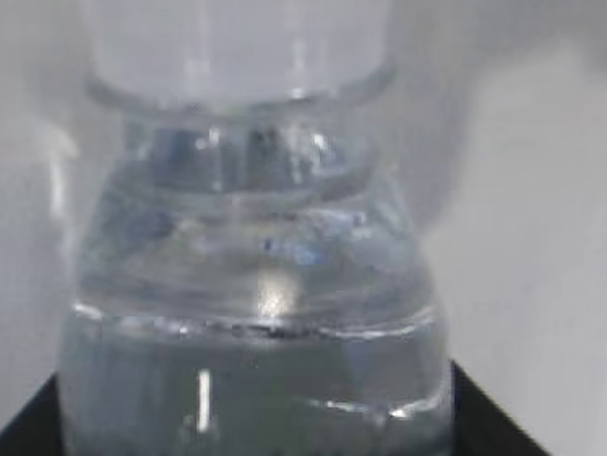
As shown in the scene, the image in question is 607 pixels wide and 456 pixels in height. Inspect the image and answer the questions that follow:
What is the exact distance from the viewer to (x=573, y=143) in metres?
0.130

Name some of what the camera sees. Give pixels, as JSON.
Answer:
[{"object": "water bottle", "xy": [255, 338]}]

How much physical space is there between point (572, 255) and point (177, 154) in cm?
7.1

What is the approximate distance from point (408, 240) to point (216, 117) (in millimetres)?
39

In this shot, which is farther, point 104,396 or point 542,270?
point 542,270

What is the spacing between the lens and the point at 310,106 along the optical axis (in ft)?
0.386

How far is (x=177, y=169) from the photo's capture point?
0.116 meters

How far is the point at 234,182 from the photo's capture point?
0.382ft

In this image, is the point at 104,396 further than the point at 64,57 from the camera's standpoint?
No

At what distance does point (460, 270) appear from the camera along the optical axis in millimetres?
139

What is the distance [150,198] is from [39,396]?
3.3 centimetres

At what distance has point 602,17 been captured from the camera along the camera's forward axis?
121 mm

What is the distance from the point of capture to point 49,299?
0.432 ft

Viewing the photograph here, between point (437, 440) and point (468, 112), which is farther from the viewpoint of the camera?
point (468, 112)

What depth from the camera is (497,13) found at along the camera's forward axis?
0.389ft

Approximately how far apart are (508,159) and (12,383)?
9.3 cm

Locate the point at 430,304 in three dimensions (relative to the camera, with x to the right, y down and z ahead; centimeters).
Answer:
(2.2, 1.3, 13.8)

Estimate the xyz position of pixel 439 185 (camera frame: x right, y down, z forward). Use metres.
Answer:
(0.022, -0.007, 0.131)
